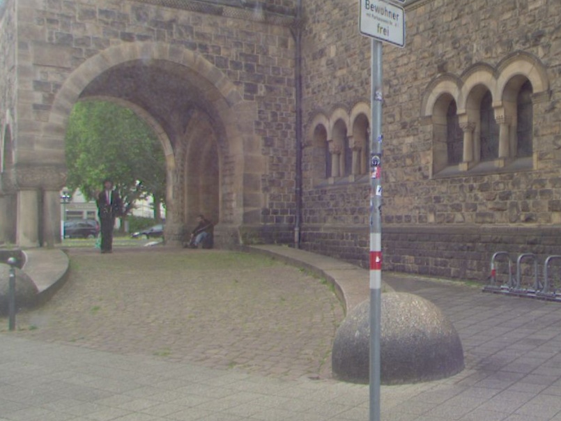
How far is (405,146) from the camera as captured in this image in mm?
15004

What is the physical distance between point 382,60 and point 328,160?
50.2 feet

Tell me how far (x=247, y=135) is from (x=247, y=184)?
1.27 m

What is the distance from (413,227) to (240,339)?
7181mm

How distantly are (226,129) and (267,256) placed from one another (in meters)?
4.35

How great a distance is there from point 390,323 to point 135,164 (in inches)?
2926

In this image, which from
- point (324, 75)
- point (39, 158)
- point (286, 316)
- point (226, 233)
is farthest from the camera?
point (226, 233)

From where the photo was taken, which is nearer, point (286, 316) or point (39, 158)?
point (286, 316)

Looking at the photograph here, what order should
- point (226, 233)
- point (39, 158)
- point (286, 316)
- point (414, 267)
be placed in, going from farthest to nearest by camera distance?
point (226, 233) → point (39, 158) → point (414, 267) → point (286, 316)

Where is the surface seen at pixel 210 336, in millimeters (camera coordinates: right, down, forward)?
(-846, 1501, 8686)

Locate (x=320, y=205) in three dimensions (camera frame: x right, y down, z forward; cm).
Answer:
(110, -11, 1856)

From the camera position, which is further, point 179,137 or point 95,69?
point 179,137

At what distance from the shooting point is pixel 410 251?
1456cm

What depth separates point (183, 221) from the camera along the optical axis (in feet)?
77.3

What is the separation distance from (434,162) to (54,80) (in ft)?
29.7

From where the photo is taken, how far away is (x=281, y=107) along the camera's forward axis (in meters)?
19.3

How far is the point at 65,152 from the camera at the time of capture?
1696 cm

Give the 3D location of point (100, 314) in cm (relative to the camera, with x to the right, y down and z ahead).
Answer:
(-257, 145, 1044)

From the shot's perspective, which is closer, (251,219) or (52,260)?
(52,260)

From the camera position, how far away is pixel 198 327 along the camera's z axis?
30.4ft

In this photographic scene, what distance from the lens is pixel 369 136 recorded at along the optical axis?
56.0 ft

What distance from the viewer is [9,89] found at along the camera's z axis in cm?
1860

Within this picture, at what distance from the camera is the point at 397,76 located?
1534 cm
